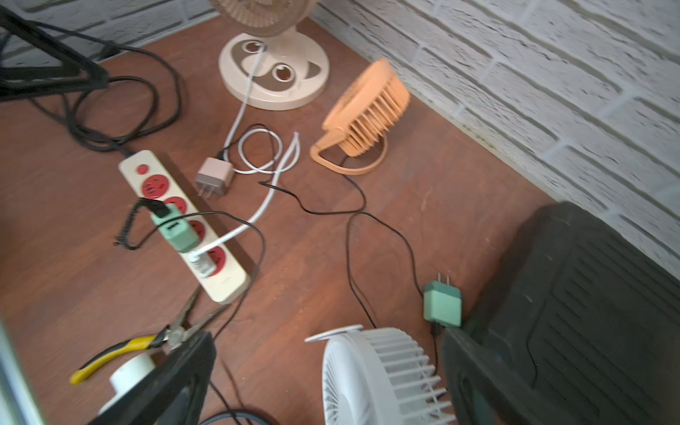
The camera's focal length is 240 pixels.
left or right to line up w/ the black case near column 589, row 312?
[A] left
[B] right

B

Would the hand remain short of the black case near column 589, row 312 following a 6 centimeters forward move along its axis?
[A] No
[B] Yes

B

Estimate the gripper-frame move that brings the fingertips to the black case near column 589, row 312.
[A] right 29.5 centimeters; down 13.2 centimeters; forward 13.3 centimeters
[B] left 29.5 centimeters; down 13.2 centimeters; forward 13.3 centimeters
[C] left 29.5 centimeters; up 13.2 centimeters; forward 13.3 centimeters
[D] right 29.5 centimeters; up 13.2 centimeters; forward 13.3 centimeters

A

